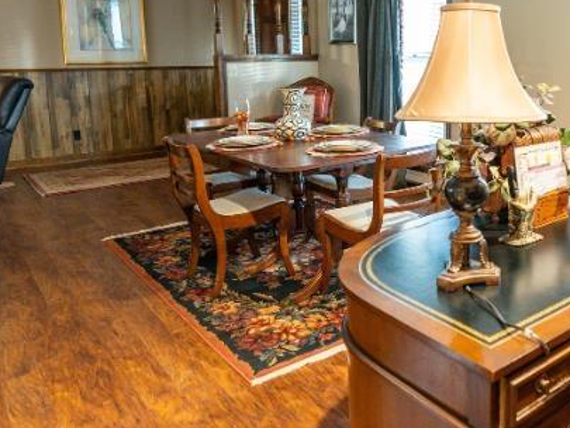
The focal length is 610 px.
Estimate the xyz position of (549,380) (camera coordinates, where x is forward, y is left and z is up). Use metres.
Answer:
(1.11, -0.49, -0.31)

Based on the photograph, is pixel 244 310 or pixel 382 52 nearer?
pixel 244 310

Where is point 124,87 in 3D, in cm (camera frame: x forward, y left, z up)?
(739, 188, 150)

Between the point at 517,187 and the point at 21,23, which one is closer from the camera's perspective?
the point at 517,187

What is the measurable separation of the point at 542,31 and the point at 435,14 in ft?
3.60

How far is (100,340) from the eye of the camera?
2.80 meters

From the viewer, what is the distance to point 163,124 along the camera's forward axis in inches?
305

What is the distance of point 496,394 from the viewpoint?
102 centimetres

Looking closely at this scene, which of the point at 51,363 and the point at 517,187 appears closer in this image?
the point at 517,187

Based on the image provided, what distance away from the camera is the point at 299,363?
2464 mm

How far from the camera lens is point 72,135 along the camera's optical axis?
7.22 metres

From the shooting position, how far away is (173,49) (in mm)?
7641

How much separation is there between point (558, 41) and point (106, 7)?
5.20 meters

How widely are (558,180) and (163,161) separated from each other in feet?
19.3

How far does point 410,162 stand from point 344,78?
346cm

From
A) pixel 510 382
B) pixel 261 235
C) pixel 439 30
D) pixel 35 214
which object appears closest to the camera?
pixel 510 382

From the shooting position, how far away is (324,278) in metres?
3.06

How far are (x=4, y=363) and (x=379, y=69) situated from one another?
383 cm

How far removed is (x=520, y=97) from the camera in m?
1.26

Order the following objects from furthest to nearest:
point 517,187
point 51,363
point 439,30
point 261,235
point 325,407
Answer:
1. point 261,235
2. point 51,363
3. point 325,407
4. point 517,187
5. point 439,30

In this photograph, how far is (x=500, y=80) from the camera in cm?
125

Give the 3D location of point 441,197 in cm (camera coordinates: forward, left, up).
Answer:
(186, -49, 5)

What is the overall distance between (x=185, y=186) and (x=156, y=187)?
262cm
